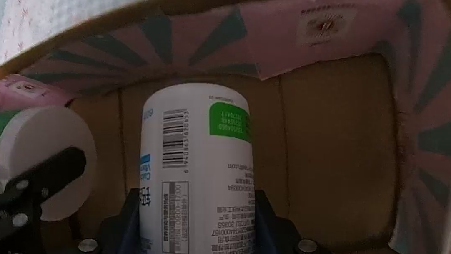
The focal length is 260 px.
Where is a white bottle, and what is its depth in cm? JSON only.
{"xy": [196, 180], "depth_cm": 8.9}
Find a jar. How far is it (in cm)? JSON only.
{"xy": [43, 135], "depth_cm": 12.3}
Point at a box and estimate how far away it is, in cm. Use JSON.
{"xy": [319, 147], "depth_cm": 16.0}
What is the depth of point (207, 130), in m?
0.093
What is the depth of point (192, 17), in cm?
10.3
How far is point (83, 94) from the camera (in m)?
0.216
